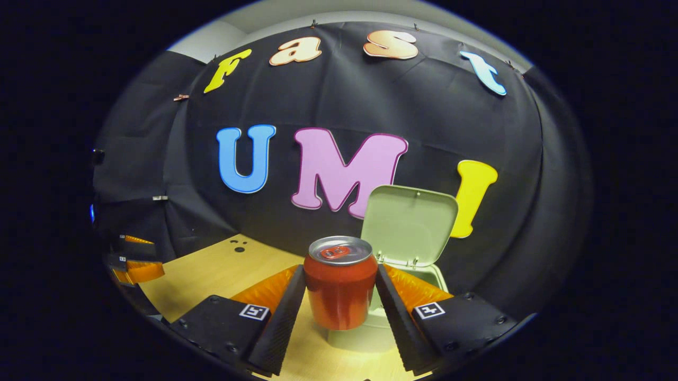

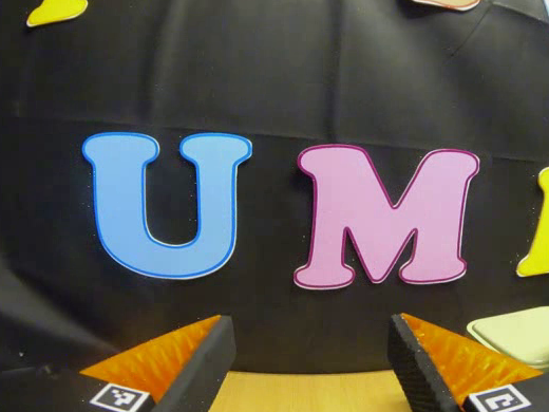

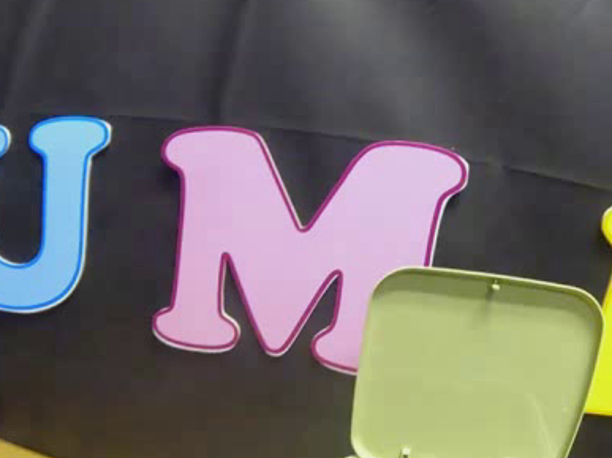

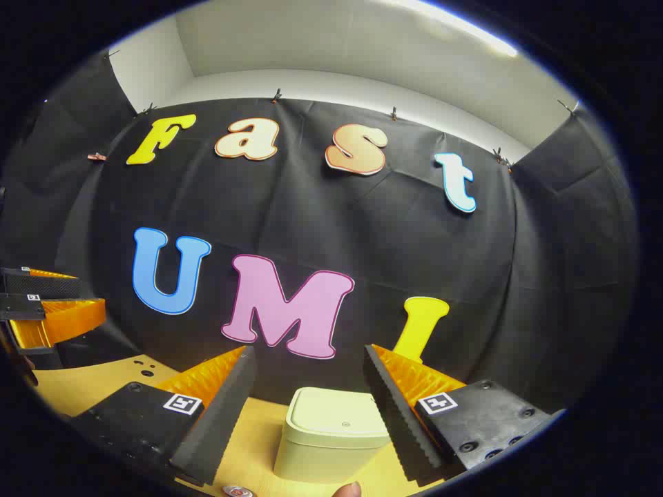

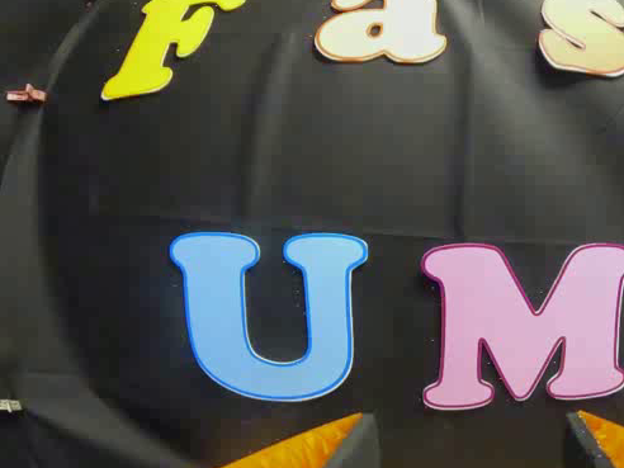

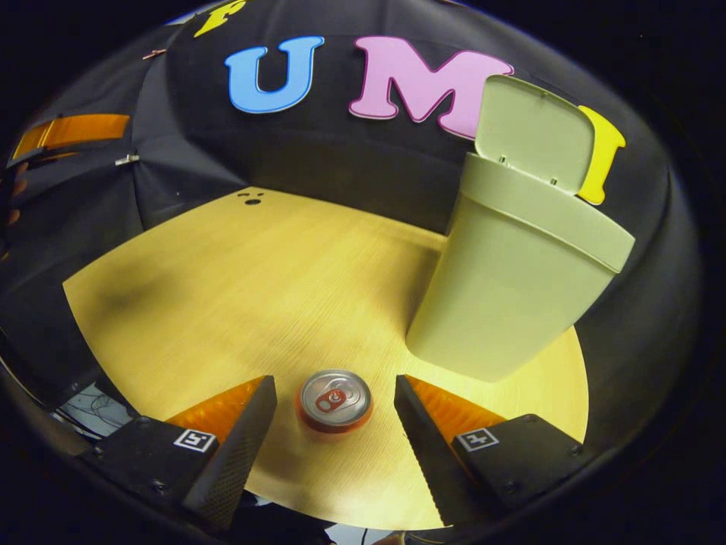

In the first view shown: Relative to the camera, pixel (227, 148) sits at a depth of 55 cm.
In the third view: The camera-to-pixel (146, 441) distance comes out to 67 cm.
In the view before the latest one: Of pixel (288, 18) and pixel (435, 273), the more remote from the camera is pixel (288, 18).
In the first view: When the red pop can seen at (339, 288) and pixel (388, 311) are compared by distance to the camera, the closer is pixel (388, 311).
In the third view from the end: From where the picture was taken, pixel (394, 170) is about 69 cm away.
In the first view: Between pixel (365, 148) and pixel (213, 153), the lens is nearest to pixel (365, 148).
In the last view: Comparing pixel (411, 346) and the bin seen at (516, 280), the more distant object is pixel (411, 346).
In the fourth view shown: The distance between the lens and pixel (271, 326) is 59 cm.
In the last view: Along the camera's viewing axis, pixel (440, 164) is 51 cm out.
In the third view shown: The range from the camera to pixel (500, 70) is 53 cm.
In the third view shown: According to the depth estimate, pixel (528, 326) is 36 cm from the camera.
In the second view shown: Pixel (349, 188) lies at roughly 60 cm from the camera.
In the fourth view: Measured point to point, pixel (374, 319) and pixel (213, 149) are 83 cm apart.
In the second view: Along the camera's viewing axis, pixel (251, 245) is 63 cm out.
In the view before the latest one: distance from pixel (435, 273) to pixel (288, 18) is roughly 60 cm
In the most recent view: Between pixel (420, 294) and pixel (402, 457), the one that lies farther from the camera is pixel (420, 294).
